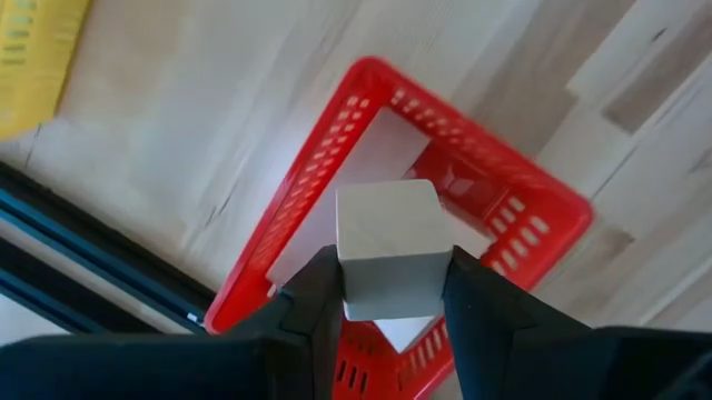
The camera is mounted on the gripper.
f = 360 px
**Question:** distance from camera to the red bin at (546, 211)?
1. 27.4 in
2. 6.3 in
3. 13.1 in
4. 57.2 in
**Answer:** 2

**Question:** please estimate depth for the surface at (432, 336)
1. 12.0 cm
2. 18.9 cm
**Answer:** 2

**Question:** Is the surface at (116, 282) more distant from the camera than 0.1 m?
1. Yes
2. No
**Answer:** 1

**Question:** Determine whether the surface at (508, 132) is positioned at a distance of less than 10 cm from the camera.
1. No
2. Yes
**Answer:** 1

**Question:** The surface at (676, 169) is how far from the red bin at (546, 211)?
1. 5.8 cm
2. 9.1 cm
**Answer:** 2

